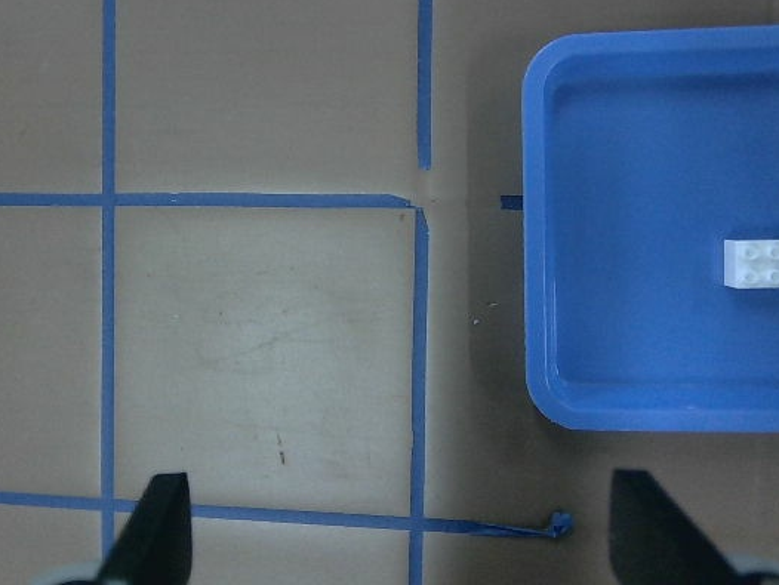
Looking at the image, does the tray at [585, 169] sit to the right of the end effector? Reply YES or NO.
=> YES
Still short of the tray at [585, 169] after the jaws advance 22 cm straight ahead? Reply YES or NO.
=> YES
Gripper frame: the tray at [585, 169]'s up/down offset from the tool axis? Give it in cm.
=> 6.5 cm up
